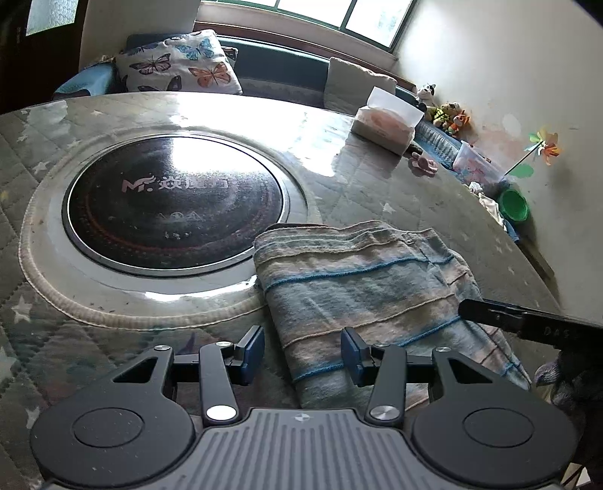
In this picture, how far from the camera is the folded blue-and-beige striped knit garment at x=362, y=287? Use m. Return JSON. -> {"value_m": 0.204}
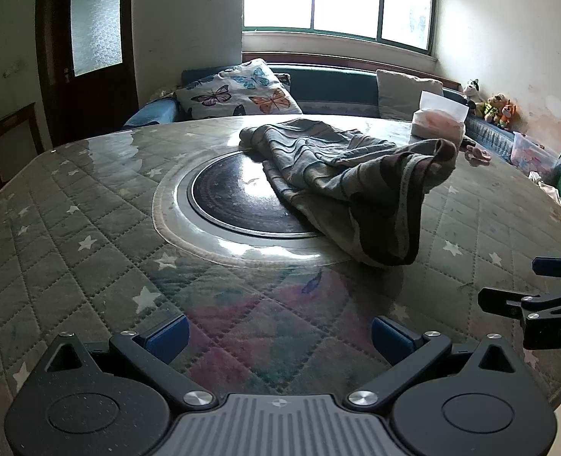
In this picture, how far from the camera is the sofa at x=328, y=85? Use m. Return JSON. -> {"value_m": 1.811}
